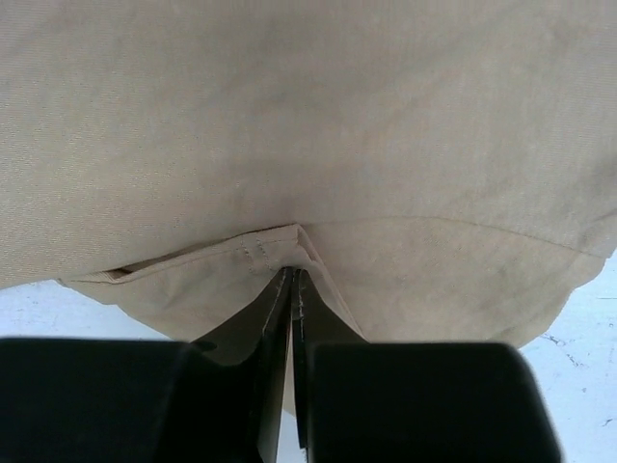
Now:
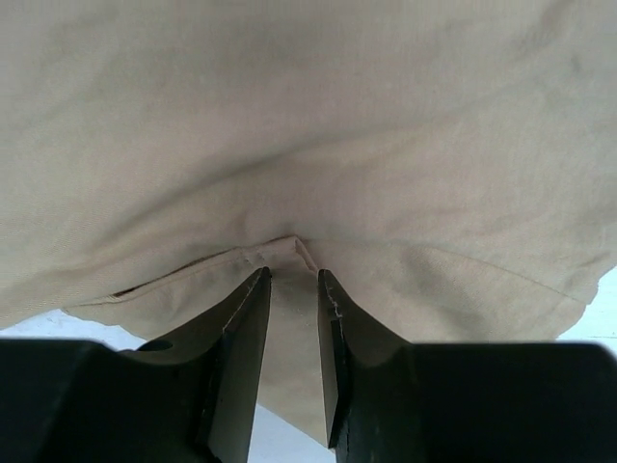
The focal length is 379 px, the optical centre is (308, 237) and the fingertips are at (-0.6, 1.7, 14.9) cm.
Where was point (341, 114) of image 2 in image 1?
[329, 49]
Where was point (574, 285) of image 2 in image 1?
[588, 240]
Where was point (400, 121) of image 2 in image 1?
[391, 60]
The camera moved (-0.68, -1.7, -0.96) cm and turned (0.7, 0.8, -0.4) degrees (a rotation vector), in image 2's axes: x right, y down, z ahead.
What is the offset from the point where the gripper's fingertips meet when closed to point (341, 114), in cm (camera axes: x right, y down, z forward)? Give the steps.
In image 1: (329, 49)
Lens distortion: small
With the camera's turn undone = (329, 49) rotated by (-0.7, -0.8, 0.4) degrees = (325, 55)
Shift in y = 55 - 114 = -59 px
Pixels from centre = 55 - 237 = -182 px
Depth = (focal length · move down - pixels from centre · move ahead) / shift = (379 · (-1.7) - (-182) · (-0.96)) / (-59) = (-644.3 - 174.72) / (-59) = -819.02 / (-59) = 13.9 cm
Right of the camera = (x - centre x) · depth / focal length = (341 - 308) · 13.9 / 379 = 1.2 cm
Down from the camera = (y - centre y) · depth / focal length = (114 - 237) · 13.9 / 379 = -4.5 cm
Offset = (right, down, depth) - fingertips = (1.2, -4.5, 13.9) - (-0.6, 1.7, 14.9) = (1.8, -6.2, -1.0) cm
Would closing now pinch that exact spot? no
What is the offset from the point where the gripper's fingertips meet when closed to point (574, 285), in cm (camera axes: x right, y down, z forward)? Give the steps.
In image 1: (588, 240)
Lens distortion: small
With the camera's turn undone = (588, 240) rotated by (-0.7, -0.8, 0.4) degrees = (580, 246)
Shift in y = 246 - 285 = -39 px
Pixels from centre = 246 - 237 = 9 px
Depth = (focal length · move down - pixels from centre · move ahead) / shift = (379 · (-1.7) - 9 · (-0.96)) / (-39) = (-644.3 - (-8.64)) / (-39) = -635.66 / (-39) = 16.3 cm
Right of the camera ≈ 11.6 cm
Down from the camera ≈ 2.1 cm
Offset = (right, down, depth) - fingertips = (11.6, 2.1, 16.3) - (-0.6, 1.7, 14.9) = (12.2, 0.4, 1.4) cm
Would closing now pinch that exact spot? no
